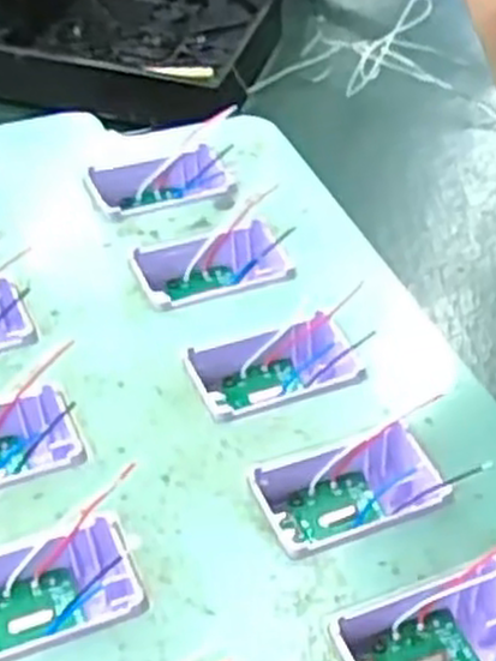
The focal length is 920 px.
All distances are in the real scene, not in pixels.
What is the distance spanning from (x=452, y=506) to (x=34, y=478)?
0.071 m

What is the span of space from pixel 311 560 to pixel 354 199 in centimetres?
15.1

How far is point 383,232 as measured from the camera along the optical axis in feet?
0.848

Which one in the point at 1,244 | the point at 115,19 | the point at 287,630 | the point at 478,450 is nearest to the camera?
the point at 287,630

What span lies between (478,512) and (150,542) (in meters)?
0.055

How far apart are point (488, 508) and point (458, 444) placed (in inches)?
0.60

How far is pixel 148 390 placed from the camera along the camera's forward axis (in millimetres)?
172

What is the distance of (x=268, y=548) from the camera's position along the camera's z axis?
14.6 centimetres

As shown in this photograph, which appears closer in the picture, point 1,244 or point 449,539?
point 449,539

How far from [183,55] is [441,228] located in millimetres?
108

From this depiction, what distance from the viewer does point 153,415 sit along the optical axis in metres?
0.167

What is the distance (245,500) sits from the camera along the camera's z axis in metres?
0.153

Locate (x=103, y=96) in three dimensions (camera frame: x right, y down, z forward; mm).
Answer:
(-42, -67, 290)

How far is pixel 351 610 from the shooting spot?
0.452 ft

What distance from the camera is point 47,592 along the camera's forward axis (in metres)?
0.149

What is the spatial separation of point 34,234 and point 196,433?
0.065 m

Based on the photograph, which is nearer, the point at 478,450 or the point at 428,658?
the point at 428,658

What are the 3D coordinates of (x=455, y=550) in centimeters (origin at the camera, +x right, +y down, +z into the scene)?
(3.4, 3.6, 14.6)

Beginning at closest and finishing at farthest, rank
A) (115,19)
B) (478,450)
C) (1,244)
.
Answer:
1. (478,450)
2. (1,244)
3. (115,19)

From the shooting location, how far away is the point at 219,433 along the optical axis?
16.4cm

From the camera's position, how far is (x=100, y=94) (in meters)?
0.290

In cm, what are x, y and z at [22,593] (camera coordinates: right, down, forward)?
(-3.7, 4.3, 14.9)

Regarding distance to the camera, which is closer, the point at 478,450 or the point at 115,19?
the point at 478,450
